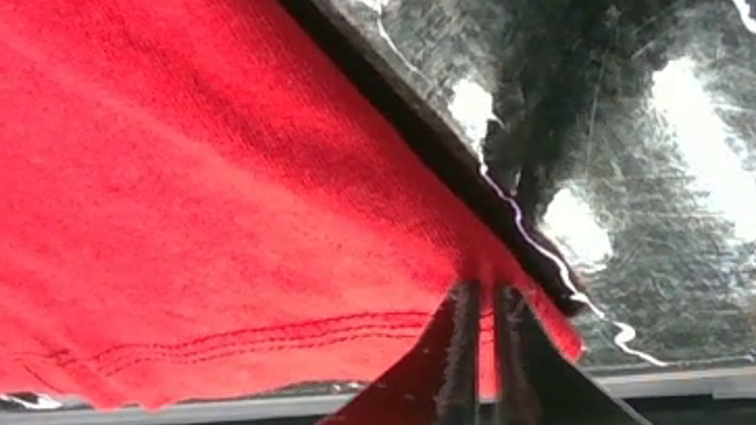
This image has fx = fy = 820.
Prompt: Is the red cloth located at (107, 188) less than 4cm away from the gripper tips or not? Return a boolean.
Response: false

